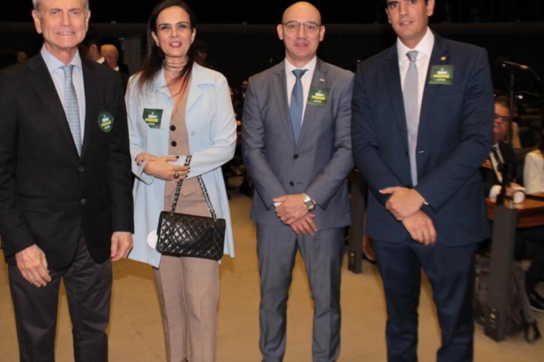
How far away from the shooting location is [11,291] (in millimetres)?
2395

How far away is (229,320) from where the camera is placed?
3.97m

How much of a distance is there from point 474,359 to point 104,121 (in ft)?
7.56

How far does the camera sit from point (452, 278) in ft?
8.53

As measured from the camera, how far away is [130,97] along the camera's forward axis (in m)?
2.88

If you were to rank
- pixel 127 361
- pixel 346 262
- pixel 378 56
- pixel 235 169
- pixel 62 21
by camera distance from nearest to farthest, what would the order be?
pixel 62 21, pixel 378 56, pixel 127 361, pixel 346 262, pixel 235 169

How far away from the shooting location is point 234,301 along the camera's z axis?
4.26 metres

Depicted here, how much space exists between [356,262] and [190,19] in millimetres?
2611

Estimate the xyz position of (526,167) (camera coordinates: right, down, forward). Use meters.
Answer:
(1.78, -0.10, 4.61)

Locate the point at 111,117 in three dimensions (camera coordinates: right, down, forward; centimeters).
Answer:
(-60, -24, 246)

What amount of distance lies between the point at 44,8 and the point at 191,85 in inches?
29.2

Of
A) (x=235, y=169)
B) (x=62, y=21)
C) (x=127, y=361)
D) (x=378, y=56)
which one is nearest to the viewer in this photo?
(x=62, y=21)

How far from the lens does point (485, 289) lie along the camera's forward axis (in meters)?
3.94

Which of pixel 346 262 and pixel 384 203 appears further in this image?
pixel 346 262

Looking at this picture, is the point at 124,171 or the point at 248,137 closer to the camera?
the point at 124,171

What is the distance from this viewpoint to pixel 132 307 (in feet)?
13.6

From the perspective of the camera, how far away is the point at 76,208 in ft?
7.82

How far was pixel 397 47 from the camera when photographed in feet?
8.79

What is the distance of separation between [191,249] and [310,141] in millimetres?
711

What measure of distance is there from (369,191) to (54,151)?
1287mm

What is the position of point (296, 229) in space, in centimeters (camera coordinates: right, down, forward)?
(11, 22, 293)

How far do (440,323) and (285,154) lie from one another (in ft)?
3.19

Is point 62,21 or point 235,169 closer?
point 62,21
